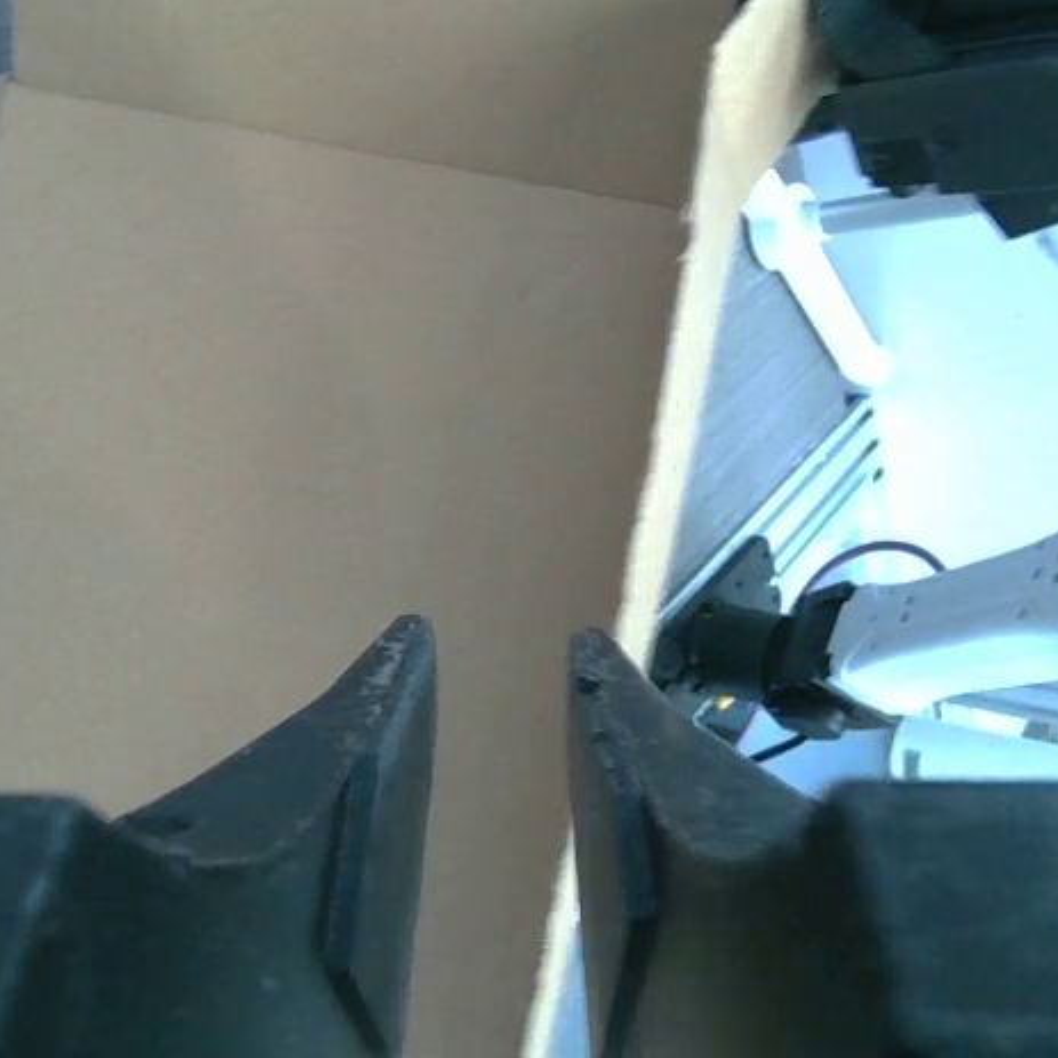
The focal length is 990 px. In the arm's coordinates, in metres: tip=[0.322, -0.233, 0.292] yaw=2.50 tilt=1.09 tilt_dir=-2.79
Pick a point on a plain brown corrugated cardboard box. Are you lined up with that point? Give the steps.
Plain brown corrugated cardboard box: pixel (279, 389)
Where the gripper would land if lowered straight down: (130, 578)
Offset right in the image ≈ 0.029 m
Offset up in the image ≈ 0.045 m
Image right, in the arm's axes = (cos(yaw), sin(yaw)) = (cos(2.50), sin(2.50)) = (-0.801, 0.598)
Image up, in the arm's axes = (-sin(yaw), cos(yaw)) = (-0.598, -0.801)
Move = offset right × image right + offset up × image up = 0.029 × (-0.801, 0.598) + 0.045 × (-0.598, -0.801) = (-0.050, -0.019) m
Goal = tip + move = (0.322, -0.233) + (-0.050, -0.019) = (0.272, -0.252) m
Length of the move = √((-0.050)² + (-0.019)²) = 0.053 m
Lined up (within 0.02 m)? 0.053 ≥ 0.02, so no
